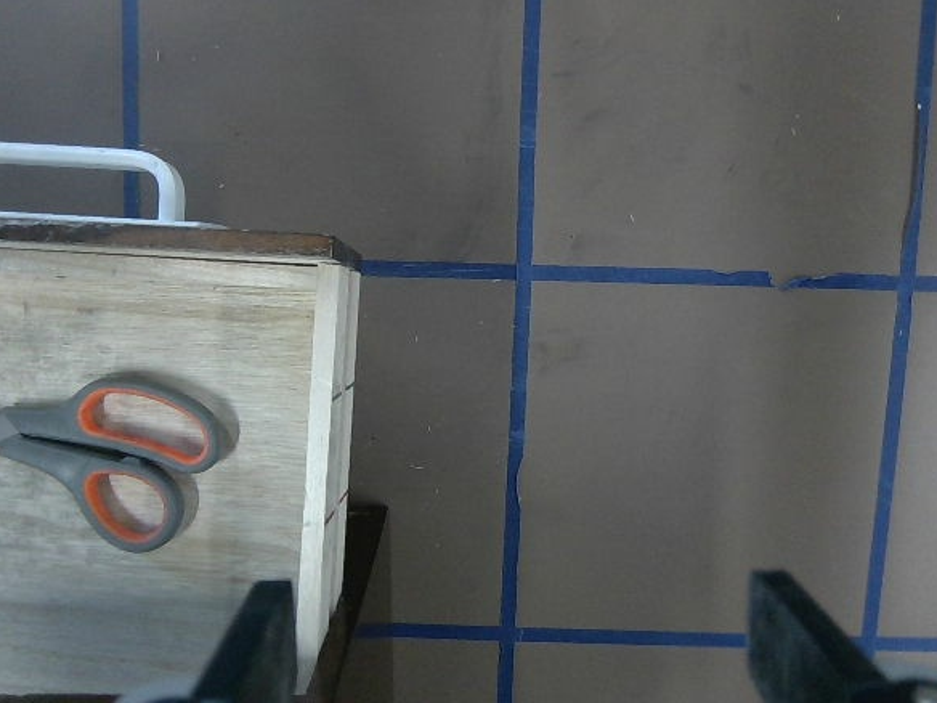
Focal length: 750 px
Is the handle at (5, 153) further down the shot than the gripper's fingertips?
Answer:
no
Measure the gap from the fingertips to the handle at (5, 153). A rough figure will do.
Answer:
29cm
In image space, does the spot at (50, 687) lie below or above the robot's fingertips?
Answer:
below
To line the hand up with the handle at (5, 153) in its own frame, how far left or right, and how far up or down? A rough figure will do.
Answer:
left 21cm, then up 11cm
